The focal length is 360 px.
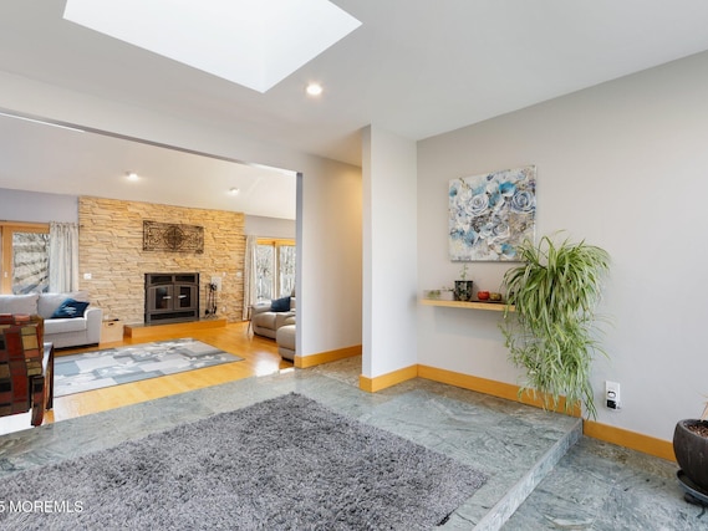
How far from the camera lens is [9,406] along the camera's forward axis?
2.53 metres

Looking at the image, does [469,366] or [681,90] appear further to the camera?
[469,366]

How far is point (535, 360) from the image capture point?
2673 millimetres

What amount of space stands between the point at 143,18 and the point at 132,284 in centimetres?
582

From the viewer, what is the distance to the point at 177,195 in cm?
690

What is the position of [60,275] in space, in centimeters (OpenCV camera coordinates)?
(-499, 17, 610)

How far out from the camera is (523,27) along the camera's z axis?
2.00 m

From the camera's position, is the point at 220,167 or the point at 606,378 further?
the point at 220,167

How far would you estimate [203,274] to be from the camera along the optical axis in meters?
7.75

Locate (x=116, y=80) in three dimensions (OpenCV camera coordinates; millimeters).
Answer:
(-1707, -1333, 2575)

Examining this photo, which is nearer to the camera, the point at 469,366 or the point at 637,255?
the point at 637,255

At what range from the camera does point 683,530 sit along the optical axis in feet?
5.51

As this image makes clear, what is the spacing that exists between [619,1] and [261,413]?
3425 millimetres

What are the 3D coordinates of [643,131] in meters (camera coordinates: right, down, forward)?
(2.00, -0.93, 2.43)

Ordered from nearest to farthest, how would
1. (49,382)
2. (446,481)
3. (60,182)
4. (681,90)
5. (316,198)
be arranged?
(446,481) → (681,90) → (49,382) → (316,198) → (60,182)

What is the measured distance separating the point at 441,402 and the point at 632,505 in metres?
1.39

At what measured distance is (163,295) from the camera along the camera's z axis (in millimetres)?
7216

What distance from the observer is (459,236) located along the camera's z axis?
340 cm

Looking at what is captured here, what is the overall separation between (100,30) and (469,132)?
114 inches

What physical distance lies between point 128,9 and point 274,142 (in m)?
1.79

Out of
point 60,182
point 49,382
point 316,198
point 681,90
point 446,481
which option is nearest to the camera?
point 446,481

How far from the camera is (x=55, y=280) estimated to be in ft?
20.0

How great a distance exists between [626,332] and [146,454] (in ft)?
10.8
